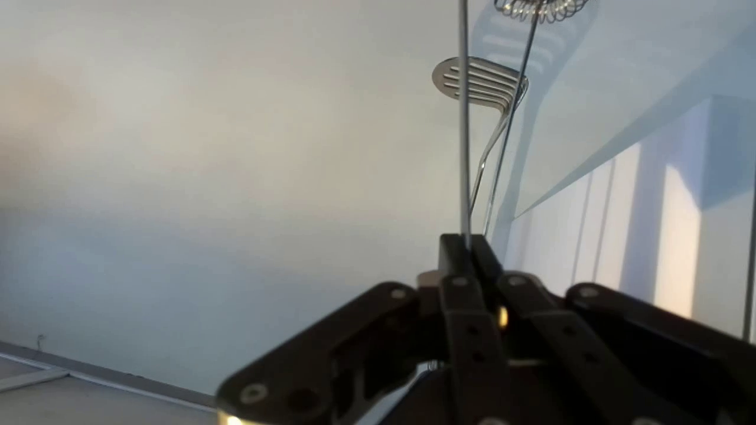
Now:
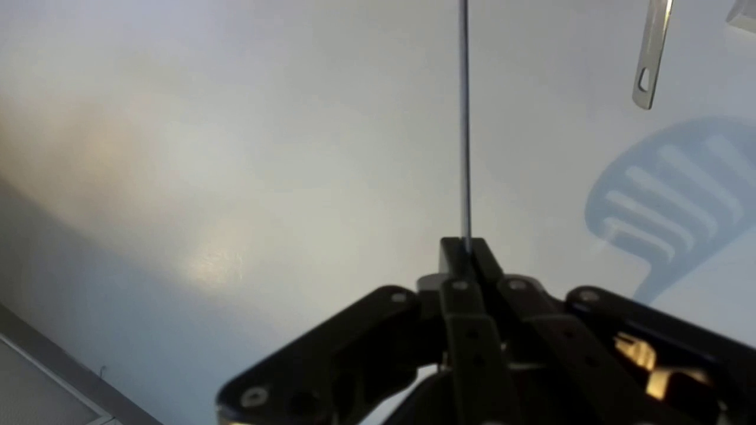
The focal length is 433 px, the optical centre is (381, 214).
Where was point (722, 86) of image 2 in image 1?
out of view
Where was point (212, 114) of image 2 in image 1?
[142, 55]
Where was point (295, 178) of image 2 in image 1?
[234, 89]
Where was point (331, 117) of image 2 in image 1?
[257, 31]
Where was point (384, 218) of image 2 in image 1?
[323, 100]
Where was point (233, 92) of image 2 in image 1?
[160, 32]
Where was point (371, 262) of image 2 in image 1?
[321, 140]
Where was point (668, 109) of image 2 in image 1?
out of view
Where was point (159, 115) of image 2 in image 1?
[85, 69]
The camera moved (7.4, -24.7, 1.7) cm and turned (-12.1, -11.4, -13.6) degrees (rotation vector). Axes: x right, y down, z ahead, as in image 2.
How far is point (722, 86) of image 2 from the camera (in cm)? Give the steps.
Same point in image 1: out of view, so can't triangulate
Estimated depth ≈ 38.5 cm
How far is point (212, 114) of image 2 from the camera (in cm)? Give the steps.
Same point in image 1: (142, 55)
Lens distortion: small
With the camera's turn undone = (142, 55) rotated by (12.1, 11.4, 13.6) degrees = (278, -86)
Parallax in y = -86 - 114 = -200 px
Pixels from centre = -86 - 214 = -300 px
Depth = (focal length · move down - pixels from centre · move ahead) / parallax = (433 · (-24.7) - (-300) · 1.7) / (-200) = (-10695.1 - (-510)) / (-200) = -10185.1 / (-200) = 50.9 cm
